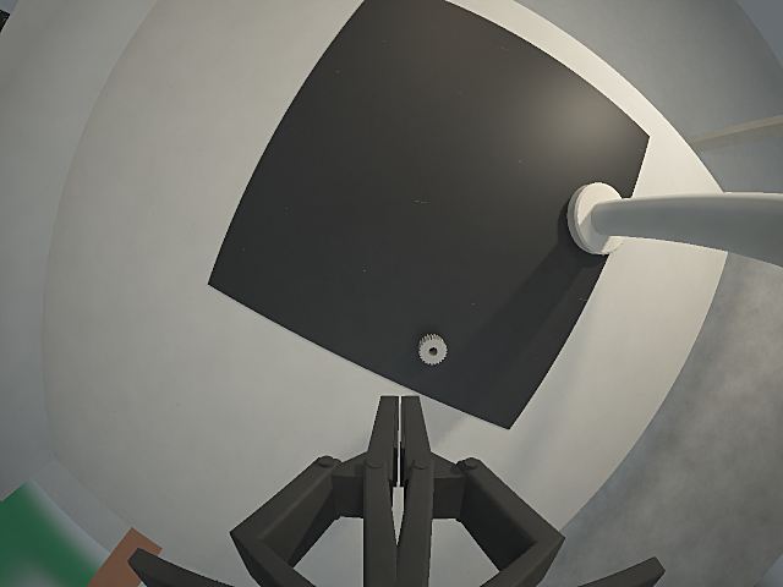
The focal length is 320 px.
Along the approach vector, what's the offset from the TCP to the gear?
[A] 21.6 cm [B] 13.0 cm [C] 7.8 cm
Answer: [A] 21.6 cm
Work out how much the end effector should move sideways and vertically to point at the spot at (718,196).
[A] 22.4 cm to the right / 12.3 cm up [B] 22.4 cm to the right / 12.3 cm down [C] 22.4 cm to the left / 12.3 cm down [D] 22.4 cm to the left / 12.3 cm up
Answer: [A] 22.4 cm to the right / 12.3 cm up
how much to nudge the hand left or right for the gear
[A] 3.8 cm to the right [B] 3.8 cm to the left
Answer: [A] 3.8 cm to the right
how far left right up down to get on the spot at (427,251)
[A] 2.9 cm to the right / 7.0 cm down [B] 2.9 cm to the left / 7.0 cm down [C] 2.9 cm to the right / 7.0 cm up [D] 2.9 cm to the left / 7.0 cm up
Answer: [C] 2.9 cm to the right / 7.0 cm up
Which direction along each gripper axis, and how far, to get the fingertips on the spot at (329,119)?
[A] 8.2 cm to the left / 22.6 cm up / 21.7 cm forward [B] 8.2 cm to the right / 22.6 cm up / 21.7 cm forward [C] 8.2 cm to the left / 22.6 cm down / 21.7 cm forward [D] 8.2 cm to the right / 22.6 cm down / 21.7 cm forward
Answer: [A] 8.2 cm to the left / 22.6 cm up / 21.7 cm forward
